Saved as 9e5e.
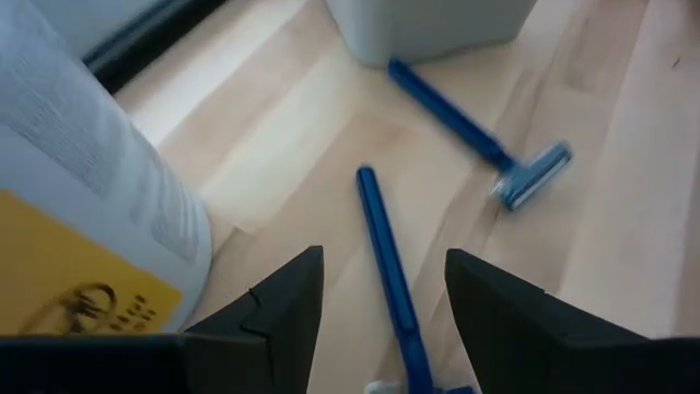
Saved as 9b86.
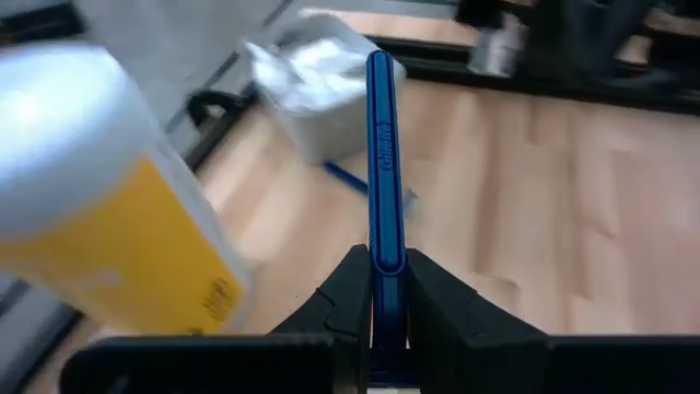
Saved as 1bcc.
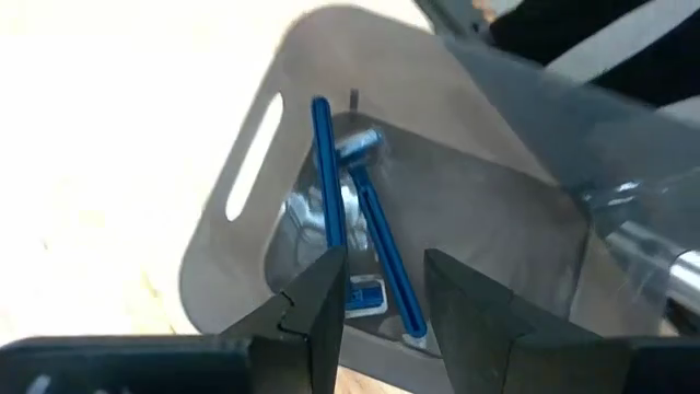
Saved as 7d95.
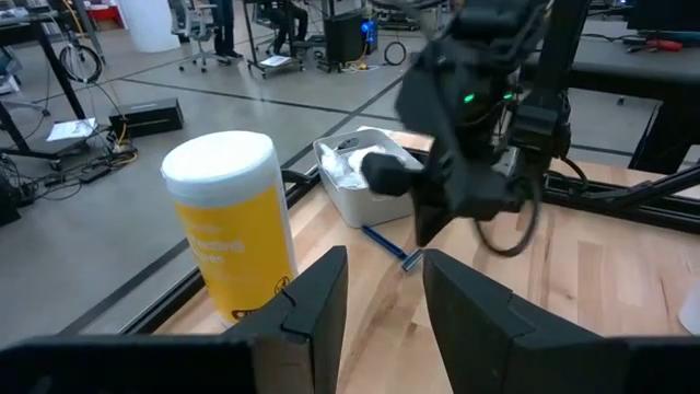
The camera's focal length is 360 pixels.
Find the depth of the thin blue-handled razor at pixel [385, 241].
The camera is 53.1 centimeters from the thin blue-handled razor at pixel [385, 241].
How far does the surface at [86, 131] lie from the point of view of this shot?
Maybe 275.8 centimeters.
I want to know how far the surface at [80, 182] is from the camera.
Close to 241.5 centimeters.
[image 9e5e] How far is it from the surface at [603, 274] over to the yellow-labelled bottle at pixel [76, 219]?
Approximately 19.7 centimeters.
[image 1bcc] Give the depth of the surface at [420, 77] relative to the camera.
I'd estimate 17.1 centimeters.
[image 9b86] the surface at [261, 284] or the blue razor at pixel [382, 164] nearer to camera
The blue razor at pixel [382, 164] is closer.
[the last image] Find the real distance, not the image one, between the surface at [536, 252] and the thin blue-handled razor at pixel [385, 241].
21.6 centimeters or so.
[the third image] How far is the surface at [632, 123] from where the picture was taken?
14.4 centimeters or so.
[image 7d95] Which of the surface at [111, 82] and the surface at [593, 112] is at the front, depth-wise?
Going with the surface at [593, 112].
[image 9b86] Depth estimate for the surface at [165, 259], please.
Depth: 20.4 centimeters.
